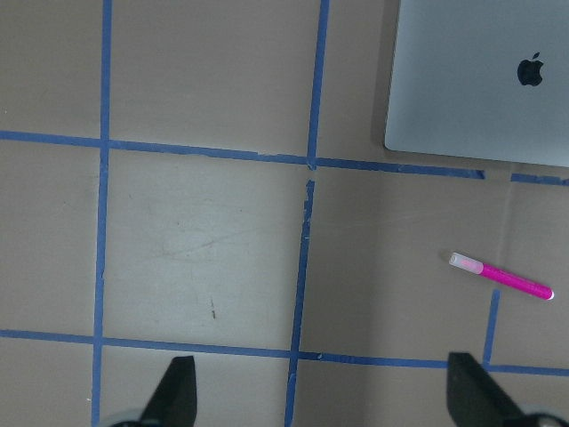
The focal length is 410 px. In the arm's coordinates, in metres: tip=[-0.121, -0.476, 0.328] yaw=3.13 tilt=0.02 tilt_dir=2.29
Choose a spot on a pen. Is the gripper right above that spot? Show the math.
Pen: at (500, 277)
Spot straight below the gripper: (293, 229)
Gap right in the picture ≈ 0.248 m
Gap up in the picture ≈ -0.060 m
Picture right, in the arm's axes = (cos(yaw), sin(yaw)) = (cos(3.13), sin(3.13)) = (-1.000, 0.012)
Picture up, in the arm's axes = (-sin(yaw), cos(yaw)) = (-0.012, -1.000)
Move = gap right · picture right + gap up · picture up = 0.248 · (-1.000, 0.012) + (-0.060) · (-0.012, -1.000) = (-0.247, 0.063) m
Goal = tip + move = (-0.121, -0.476) + (-0.247, 0.063) = (-0.368, -0.413) m
Length of the move = √((-0.247)² + 0.063²) = 0.255 m
Lined up (within 0.02 m)? 0.255 ≥ 0.02, so no
